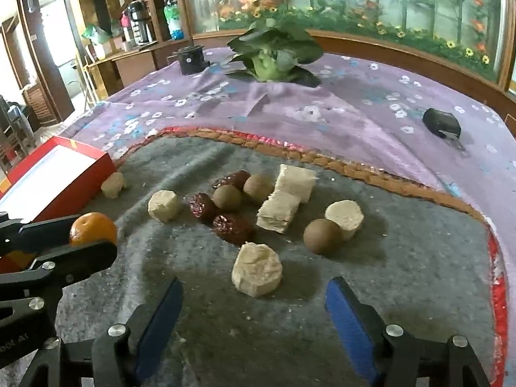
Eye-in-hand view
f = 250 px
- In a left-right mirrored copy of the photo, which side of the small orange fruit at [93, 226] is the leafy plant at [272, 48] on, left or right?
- Left.
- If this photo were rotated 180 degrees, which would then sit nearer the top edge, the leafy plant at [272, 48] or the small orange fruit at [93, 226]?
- The small orange fruit.
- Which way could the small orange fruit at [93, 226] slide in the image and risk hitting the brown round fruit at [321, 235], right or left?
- Right.
